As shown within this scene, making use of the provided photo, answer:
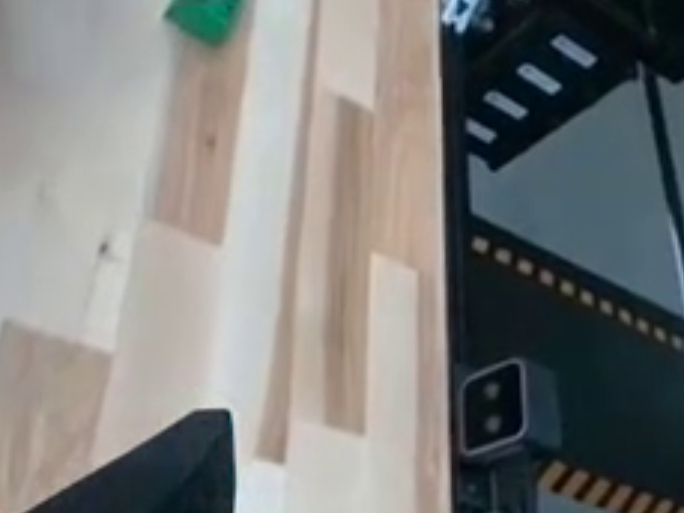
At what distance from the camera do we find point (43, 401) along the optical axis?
0.38 meters

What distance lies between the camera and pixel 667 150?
2.60m

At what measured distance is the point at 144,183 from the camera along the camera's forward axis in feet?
1.49

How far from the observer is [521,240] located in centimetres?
200.9

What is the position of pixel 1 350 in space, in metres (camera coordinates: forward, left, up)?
(0.375, 0.130, -0.036)

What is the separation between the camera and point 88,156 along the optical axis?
17.41 inches

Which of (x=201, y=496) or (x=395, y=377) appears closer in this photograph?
(x=201, y=496)

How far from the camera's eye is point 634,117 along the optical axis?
8.576 feet

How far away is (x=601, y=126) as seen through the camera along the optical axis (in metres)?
2.48

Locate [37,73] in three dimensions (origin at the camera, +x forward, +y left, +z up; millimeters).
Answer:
(448, 138, 83)

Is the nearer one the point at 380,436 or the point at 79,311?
the point at 79,311

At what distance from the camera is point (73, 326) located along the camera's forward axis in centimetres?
39.9

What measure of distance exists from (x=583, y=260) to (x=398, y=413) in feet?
5.71

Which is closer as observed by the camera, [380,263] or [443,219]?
[380,263]

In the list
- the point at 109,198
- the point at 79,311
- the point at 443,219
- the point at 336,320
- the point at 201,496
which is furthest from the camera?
the point at 443,219

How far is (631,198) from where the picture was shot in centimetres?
240.3

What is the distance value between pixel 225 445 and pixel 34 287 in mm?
317

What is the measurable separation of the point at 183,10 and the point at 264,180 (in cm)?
10.0

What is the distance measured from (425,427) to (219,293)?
0.13 m

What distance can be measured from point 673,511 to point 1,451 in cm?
181.9

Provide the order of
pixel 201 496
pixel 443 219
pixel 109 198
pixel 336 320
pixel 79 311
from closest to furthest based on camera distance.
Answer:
pixel 201 496 → pixel 79 311 → pixel 109 198 → pixel 336 320 → pixel 443 219

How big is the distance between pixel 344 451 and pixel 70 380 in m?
0.13

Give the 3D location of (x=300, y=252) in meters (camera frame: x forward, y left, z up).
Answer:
(0.494, 0.021, 0.002)
